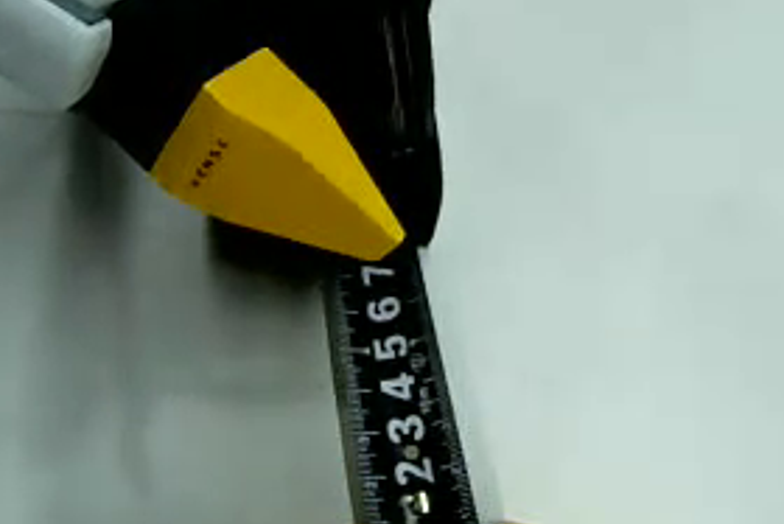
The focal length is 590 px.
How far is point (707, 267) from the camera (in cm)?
15.6
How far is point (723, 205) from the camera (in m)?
0.166
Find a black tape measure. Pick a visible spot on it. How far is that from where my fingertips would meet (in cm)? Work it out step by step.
Where the fingertips would meet: at (451, 507), depth ≈ 12.5 cm
Black tape measure: at (404, 446), depth ≈ 11.3 cm
Ahead = object depth − fingertip depth = 11.3 − 12.5 = -1.2 cm
Right of the fingertips ≈ -1.0 cm
Down from the fingertips ≈ -2.0 cm
Straight-line distance = √(ahead² + right² + down²) = √((-1.2)² + (-1.0)² + (-2.0)²) = 2.5 cm
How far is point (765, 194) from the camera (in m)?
0.167
